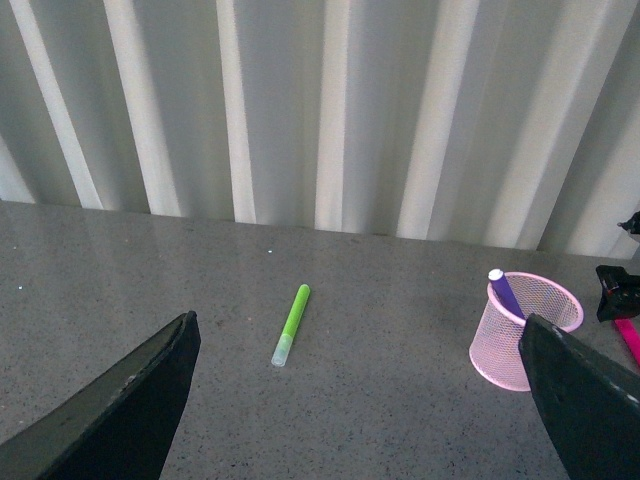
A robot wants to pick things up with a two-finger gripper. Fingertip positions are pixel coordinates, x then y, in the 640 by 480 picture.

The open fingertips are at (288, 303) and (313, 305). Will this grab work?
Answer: Yes

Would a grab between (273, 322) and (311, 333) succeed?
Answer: Yes

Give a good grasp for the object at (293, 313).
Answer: [[279, 321], [307, 325]]

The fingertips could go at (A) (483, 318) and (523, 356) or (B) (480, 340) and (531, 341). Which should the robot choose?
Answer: B

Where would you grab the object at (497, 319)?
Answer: [[472, 311], [524, 315]]

